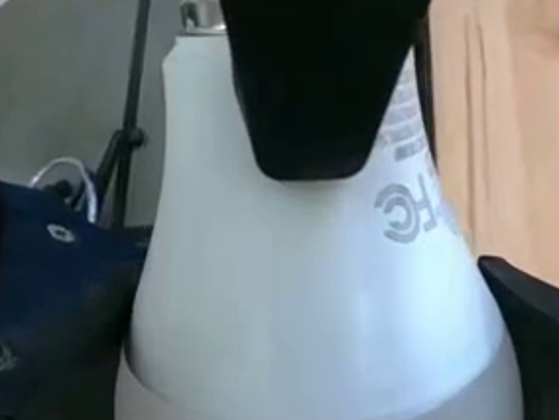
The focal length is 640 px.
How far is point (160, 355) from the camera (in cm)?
7.9
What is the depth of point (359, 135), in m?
0.068
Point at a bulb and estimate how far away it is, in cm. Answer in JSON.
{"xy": [319, 399], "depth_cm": 7.2}
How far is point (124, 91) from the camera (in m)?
2.161
